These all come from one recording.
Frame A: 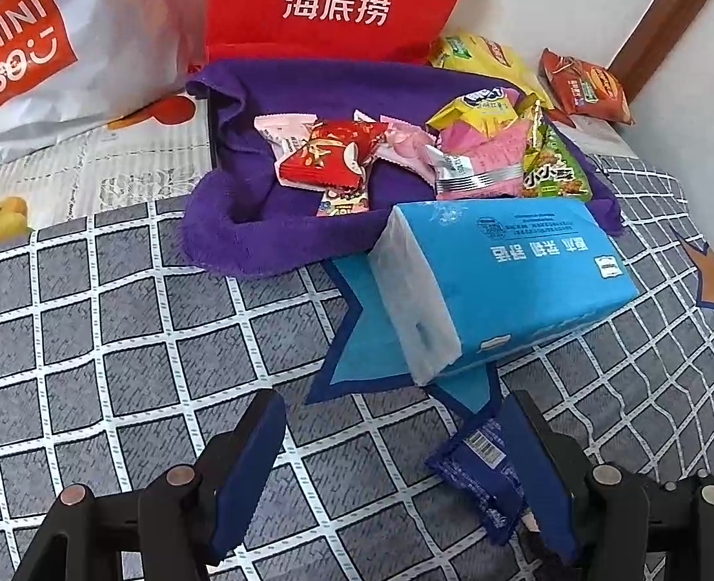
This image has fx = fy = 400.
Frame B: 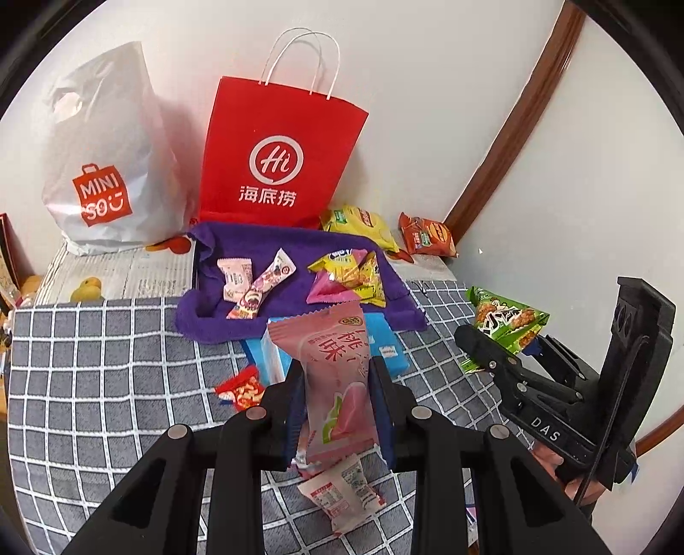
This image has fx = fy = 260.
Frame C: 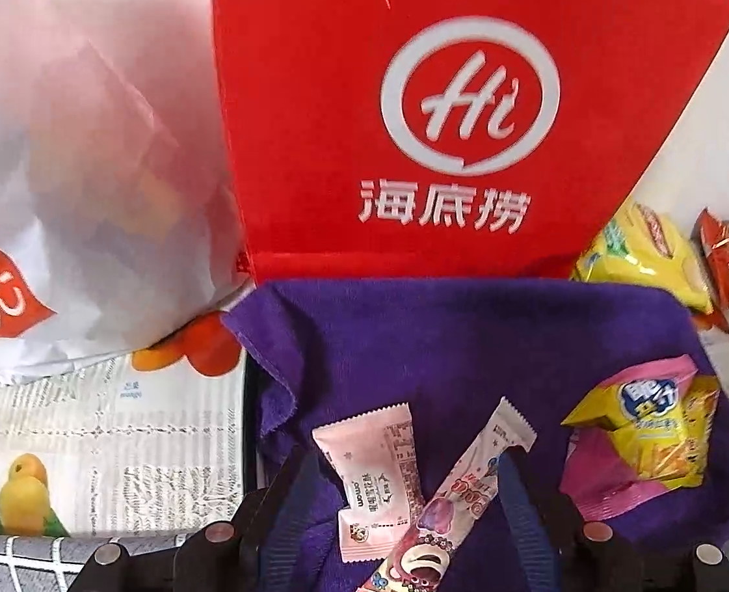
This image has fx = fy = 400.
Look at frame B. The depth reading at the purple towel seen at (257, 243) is 430 millimetres.
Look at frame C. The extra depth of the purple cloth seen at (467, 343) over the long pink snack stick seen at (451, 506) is 91 millimetres.
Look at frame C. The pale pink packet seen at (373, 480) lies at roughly 178 millimetres from the camera.
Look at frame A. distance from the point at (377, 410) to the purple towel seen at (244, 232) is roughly 113 millimetres
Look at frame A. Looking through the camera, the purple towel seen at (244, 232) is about 194 millimetres away.
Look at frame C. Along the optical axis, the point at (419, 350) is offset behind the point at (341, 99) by 87 millimetres.
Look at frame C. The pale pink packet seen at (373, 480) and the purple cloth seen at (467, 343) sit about 115 millimetres from each other.
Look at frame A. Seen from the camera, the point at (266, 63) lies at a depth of 305 millimetres.
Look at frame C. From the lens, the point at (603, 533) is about 62 millimetres away.
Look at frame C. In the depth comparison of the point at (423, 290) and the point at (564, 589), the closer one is the point at (564, 589).
